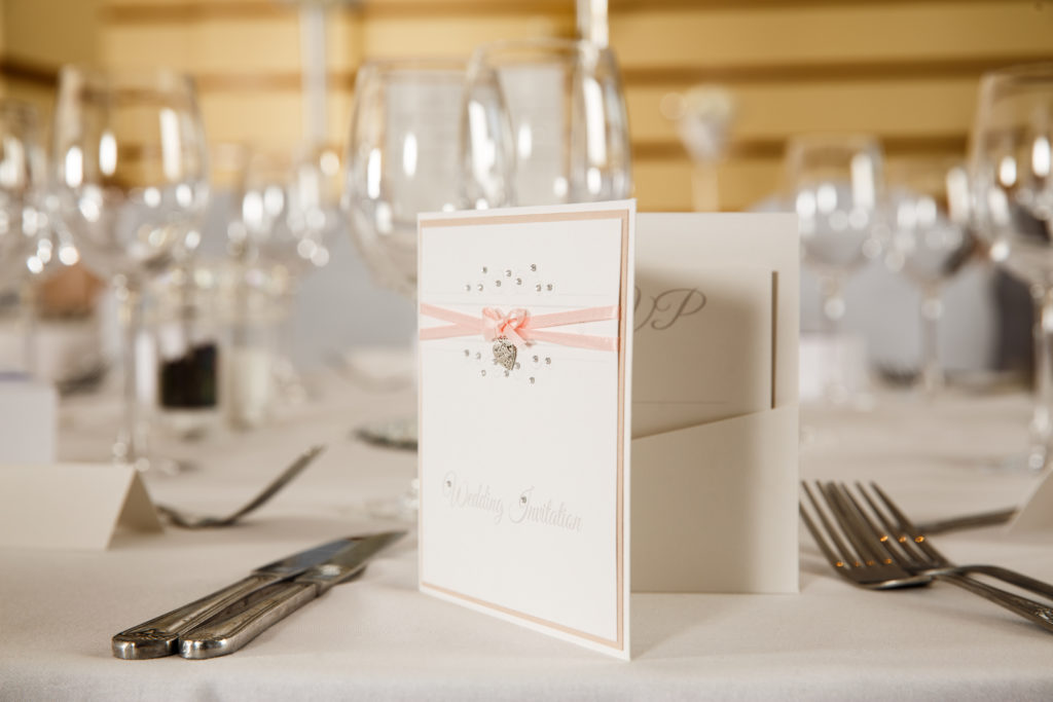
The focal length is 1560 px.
The silver knife located at (213,604) appears at a camera distance of 26.1 inches.
The segment joining the silver knife located at (213,604) and the pink satin ribbon located at (521,325) has a length of 7.0 inches.
Going straight from the surface at (430,142) to the cream pocketfold card located at (529,415) covers 11.2 inches.
The pink satin ribbon located at (521,325) sits 26.6 inches from the camera.
From the look of it, the cream pocketfold card located at (529,415) is 26.6 inches from the camera.
